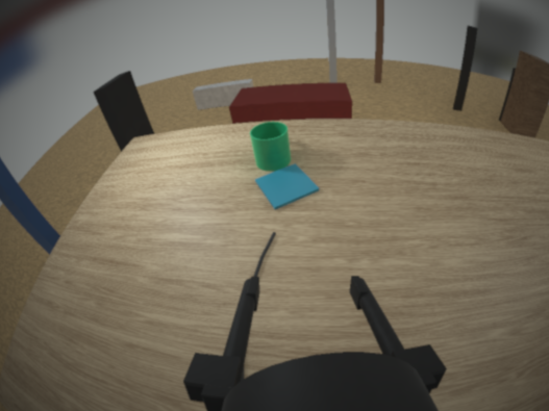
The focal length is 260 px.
* **the mug at (x=272, y=149) depth value:** 52.5 cm.
* **the tile at (x=285, y=185) z-depth:** 51.6 cm.
* **point (x=74, y=373) z-depth:** 27.9 cm.
* **distance from the tile at (x=285, y=185) to the mug at (x=272, y=149):** 8.2 cm.
